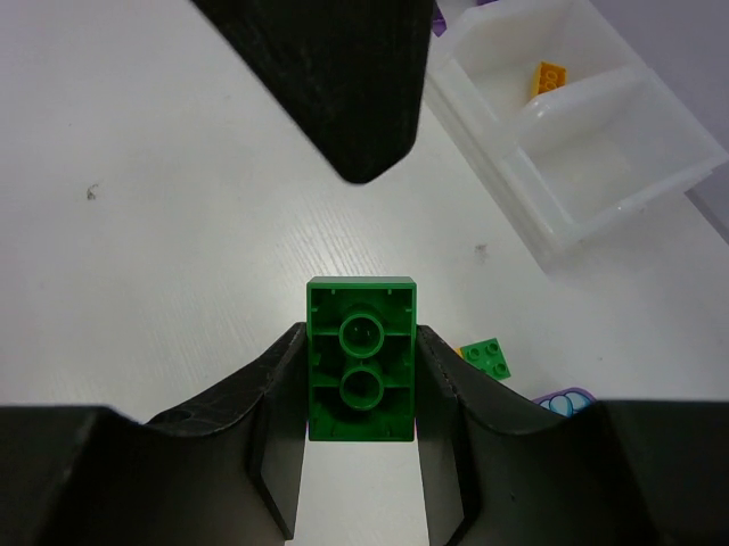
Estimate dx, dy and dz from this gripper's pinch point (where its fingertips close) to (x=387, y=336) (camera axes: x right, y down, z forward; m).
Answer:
(0.008, -0.001, -0.015)

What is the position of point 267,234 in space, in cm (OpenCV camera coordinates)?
(-8.3, -3.2, 39.9)

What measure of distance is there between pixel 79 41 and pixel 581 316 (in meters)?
0.571

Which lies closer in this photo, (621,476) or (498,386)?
(621,476)

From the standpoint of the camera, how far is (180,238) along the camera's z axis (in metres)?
0.387

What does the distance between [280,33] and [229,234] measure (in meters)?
0.351

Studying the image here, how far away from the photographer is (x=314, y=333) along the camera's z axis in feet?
0.428

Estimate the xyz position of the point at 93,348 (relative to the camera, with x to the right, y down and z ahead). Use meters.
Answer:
(-0.205, 0.060, 0.342)

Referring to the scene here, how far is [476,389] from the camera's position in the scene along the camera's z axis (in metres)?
0.088

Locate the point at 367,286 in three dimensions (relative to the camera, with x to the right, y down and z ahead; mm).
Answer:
(2, 4, 130)

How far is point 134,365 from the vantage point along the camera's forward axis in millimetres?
341

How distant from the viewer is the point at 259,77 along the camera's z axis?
0.206ft

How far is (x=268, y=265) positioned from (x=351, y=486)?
188 millimetres

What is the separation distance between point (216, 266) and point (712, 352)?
0.459m

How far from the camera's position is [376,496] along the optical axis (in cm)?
32.7

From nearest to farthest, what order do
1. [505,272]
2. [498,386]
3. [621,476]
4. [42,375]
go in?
[621,476] → [498,386] → [42,375] → [505,272]

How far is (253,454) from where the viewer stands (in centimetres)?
7.5

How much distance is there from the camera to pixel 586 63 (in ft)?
1.593

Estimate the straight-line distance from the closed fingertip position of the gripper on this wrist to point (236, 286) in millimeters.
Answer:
250

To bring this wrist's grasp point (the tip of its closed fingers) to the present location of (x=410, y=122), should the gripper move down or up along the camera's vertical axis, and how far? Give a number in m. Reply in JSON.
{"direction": "up", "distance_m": 0.043}

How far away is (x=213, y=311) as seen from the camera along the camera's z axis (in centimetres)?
36.5

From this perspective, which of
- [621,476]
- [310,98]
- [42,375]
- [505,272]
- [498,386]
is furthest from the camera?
[505,272]

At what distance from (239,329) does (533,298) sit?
0.261 m

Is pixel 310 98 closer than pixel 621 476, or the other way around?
pixel 621 476

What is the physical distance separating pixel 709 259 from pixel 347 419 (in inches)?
19.27

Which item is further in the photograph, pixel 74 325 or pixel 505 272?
pixel 505 272

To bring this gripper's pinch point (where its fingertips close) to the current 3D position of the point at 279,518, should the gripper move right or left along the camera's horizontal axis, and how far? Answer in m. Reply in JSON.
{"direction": "left", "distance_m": 0.017}
